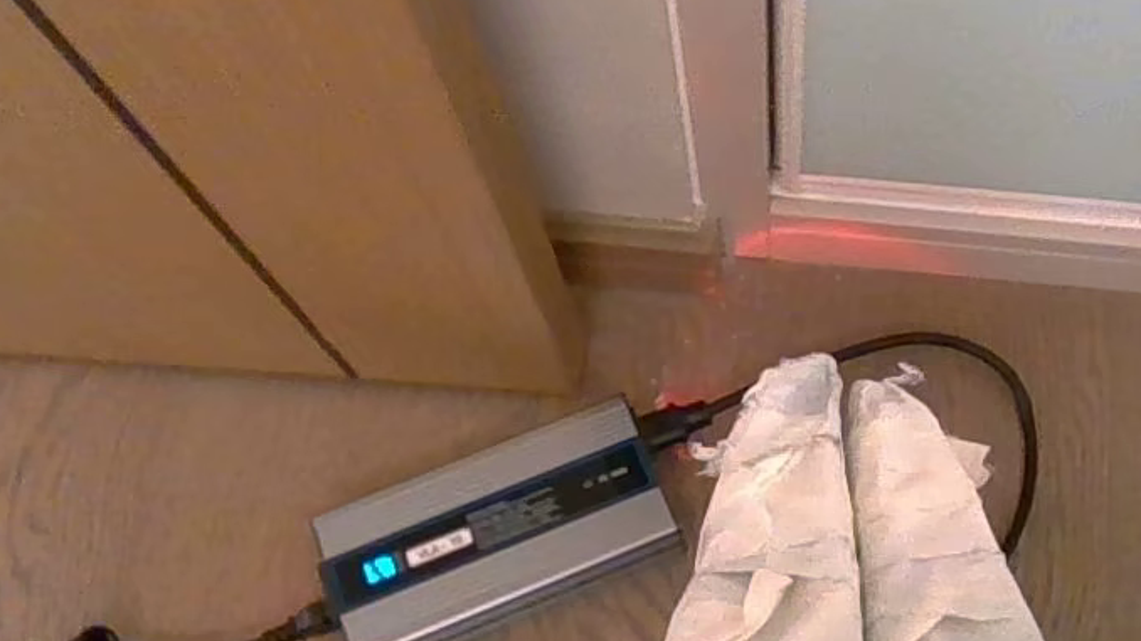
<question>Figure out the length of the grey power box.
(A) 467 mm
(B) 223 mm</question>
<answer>(B)</answer>
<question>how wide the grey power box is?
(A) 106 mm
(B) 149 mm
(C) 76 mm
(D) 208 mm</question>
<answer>(A)</answer>
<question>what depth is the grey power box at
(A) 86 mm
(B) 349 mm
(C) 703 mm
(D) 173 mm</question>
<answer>(C)</answer>
